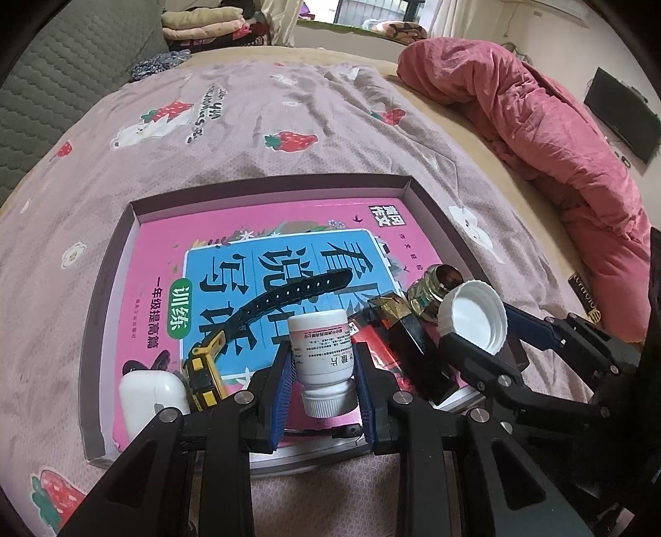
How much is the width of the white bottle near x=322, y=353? approx. 25 millimeters
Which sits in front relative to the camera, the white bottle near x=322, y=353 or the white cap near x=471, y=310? the white bottle
